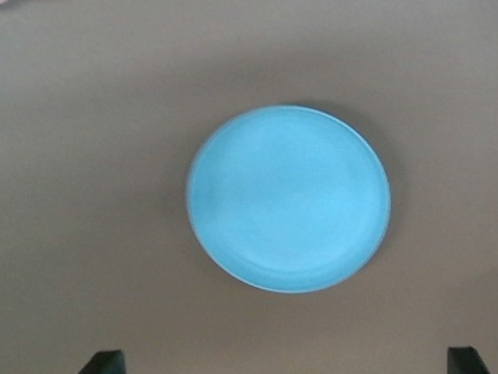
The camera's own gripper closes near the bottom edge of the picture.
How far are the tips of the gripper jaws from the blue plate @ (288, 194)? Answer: 402 millimeters
